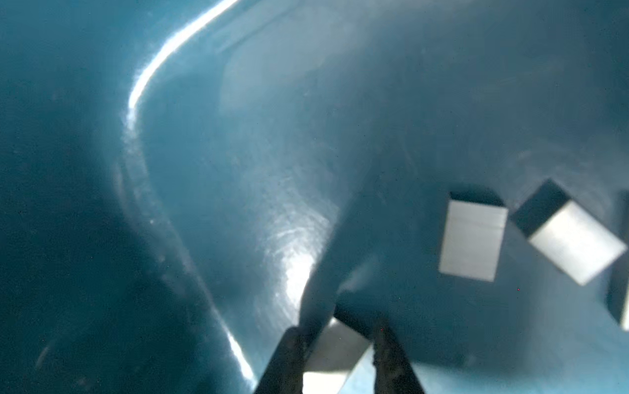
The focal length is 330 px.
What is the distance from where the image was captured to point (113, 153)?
0.099 meters

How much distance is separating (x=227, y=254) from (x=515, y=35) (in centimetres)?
9.3

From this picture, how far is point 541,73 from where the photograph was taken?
2.66 inches

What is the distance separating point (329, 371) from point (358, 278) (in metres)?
0.031

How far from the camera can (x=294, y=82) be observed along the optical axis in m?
0.082

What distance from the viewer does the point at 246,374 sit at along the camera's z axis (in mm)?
118

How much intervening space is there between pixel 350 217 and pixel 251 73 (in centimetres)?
4.3

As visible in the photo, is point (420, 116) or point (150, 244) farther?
point (150, 244)

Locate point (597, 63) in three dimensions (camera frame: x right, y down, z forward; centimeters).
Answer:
(6.1, -2.7, 6.4)

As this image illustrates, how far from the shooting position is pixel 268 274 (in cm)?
10.4

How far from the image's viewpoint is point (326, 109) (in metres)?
0.082

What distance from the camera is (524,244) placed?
0.262ft

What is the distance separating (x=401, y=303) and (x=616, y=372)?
2.19 inches

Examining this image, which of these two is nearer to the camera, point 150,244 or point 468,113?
point 468,113

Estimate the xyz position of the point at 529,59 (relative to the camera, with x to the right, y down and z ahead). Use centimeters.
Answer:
(4.7, -2.8, 6.7)

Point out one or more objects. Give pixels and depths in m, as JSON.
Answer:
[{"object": "teal tray", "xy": [189, 30], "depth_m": 0.083}]

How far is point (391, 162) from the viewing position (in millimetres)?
82
